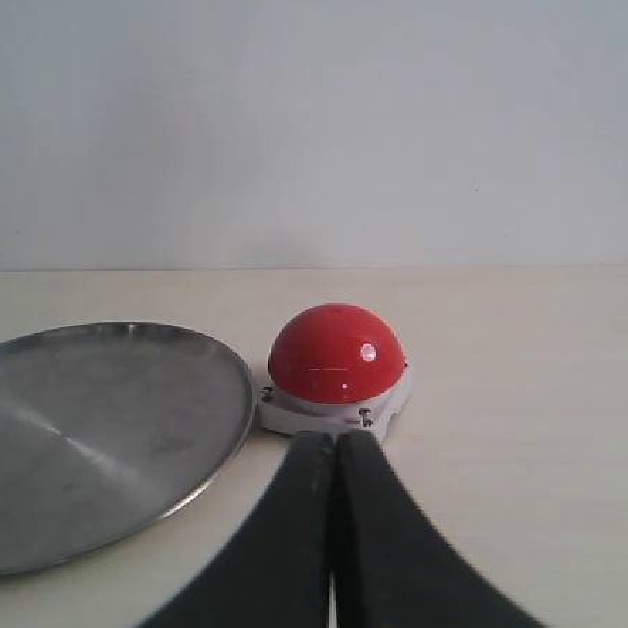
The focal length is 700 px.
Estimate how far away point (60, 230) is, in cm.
73.4
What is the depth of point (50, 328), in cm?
63.7
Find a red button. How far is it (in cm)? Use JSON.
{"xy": [335, 355], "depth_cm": 45.0}
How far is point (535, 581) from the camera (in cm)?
35.7
